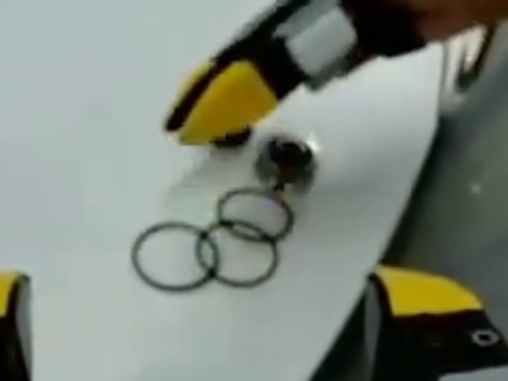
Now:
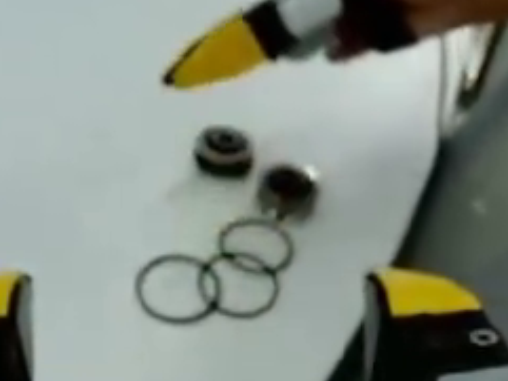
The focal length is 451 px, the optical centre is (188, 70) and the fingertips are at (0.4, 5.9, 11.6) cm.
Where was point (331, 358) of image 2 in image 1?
[331, 331]
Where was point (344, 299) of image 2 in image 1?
[343, 268]
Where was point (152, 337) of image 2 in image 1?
[148, 307]
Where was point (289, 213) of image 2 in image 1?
[289, 182]
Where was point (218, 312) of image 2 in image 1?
[216, 280]
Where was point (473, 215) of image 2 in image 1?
[471, 198]
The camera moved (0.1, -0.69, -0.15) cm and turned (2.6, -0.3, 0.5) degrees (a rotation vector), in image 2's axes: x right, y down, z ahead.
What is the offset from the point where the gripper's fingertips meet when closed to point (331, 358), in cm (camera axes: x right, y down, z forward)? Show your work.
Match in image 1: (331, 331)
Lens distortion: too large to triangulate
Depth by eye ≈ 18.2 cm
Right of the camera ≈ 7.1 cm
Down from the camera ≈ 14.3 cm
Offset = (right, down, depth) − fingertips = (7.1, 14.3, 18.2) − (0.4, 5.9, 11.6) = (6.7, 8.4, 6.6) cm
Between the fingers? no
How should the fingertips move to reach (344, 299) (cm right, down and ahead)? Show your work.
Match in image 1: (343, 268)
Lens distortion: too large to triangulate
Depth by eye ≈ 21.6 cm
Right of the camera ≈ 8.6 cm
Down from the camera ≈ 12.7 cm
Offset = (right, down, depth) − fingertips = (8.6, 12.7, 21.6) − (0.4, 5.9, 11.6) = (8.2, 6.8, 10.0) cm
Between the fingers? no
